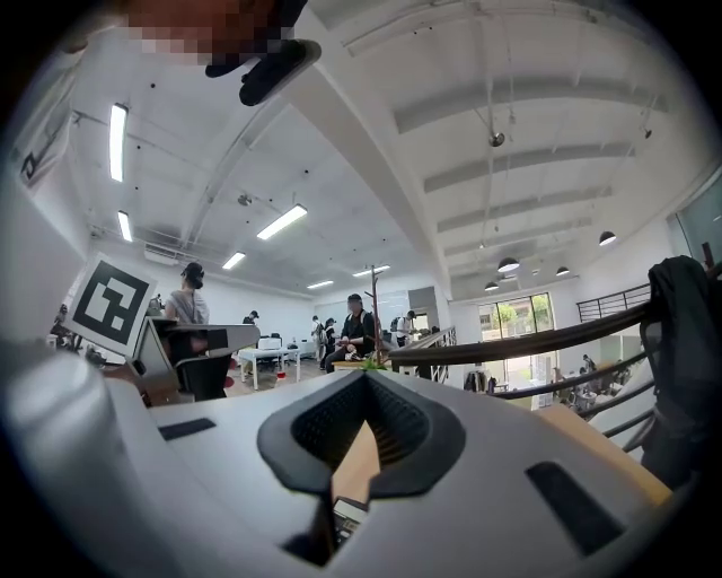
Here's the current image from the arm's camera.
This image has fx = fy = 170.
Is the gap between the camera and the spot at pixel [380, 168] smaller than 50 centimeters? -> no
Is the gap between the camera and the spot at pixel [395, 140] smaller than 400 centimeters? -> yes
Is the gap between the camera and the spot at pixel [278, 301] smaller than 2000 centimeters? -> yes
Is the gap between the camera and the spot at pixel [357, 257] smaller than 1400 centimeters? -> yes
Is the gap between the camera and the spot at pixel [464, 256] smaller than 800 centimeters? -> yes
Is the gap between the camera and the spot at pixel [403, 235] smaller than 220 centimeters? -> no
